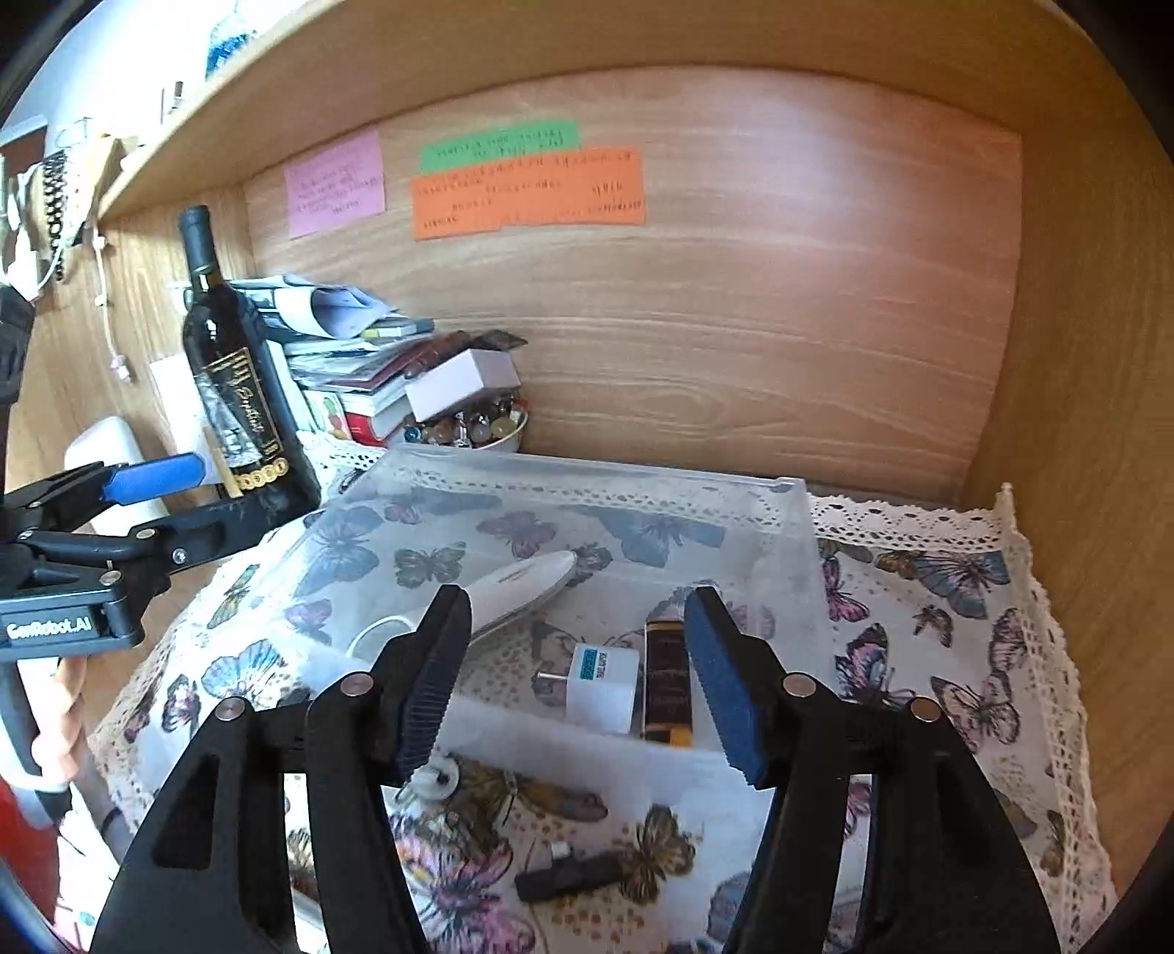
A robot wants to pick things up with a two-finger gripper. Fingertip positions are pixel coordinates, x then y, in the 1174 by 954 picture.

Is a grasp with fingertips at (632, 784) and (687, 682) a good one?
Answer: No

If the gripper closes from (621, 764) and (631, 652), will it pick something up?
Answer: Yes

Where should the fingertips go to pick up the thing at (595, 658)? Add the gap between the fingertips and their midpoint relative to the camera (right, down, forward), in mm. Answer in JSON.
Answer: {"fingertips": [[550, 696], [657, 710]], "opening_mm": 51, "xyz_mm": [13, 102, 196]}

